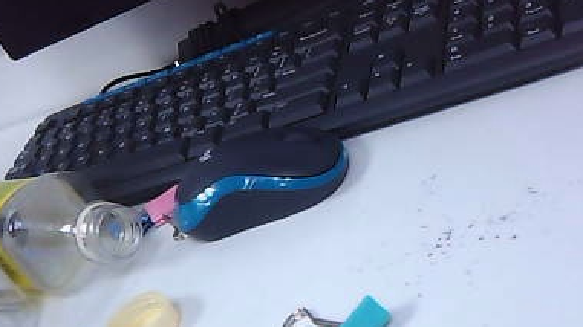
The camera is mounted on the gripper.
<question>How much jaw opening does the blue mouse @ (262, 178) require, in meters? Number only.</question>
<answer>0.05</answer>
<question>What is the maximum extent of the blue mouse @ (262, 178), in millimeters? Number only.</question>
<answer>91</answer>
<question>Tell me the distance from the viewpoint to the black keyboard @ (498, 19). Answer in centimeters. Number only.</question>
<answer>36</answer>
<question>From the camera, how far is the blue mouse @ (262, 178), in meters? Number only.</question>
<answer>0.34</answer>
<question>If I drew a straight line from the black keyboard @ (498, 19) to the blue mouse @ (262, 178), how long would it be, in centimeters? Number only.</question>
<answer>15</answer>
